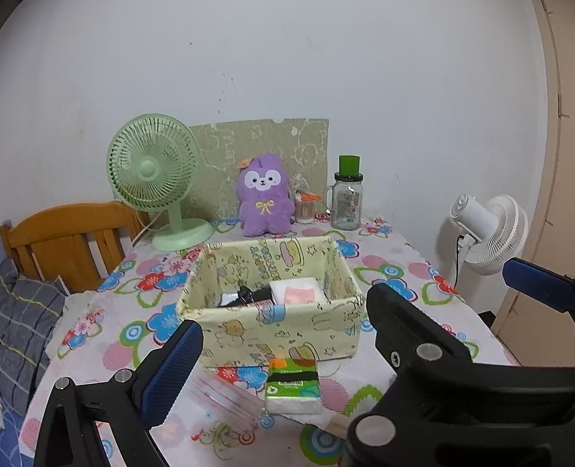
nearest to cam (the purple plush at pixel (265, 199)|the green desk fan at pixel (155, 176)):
The green desk fan
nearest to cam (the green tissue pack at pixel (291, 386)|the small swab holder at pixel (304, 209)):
The green tissue pack
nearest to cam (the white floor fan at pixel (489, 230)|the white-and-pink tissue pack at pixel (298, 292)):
The white-and-pink tissue pack
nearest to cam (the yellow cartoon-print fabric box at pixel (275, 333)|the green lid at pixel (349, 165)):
The yellow cartoon-print fabric box
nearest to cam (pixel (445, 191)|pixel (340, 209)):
Pixel (340, 209)
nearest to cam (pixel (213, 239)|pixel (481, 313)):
Pixel (213, 239)
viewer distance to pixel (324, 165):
70.2 centimetres
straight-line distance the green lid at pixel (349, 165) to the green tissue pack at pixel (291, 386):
49.7 centimetres
